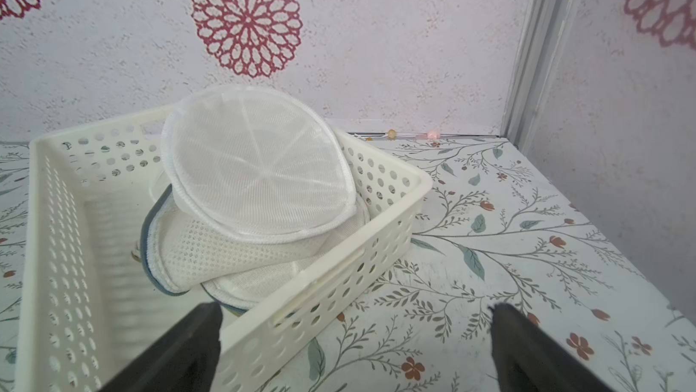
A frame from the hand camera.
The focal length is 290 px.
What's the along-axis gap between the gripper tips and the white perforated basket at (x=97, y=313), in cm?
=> 8.1
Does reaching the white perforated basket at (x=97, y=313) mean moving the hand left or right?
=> left
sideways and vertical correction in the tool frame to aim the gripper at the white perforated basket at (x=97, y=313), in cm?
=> left: 19.7; down: 10.8
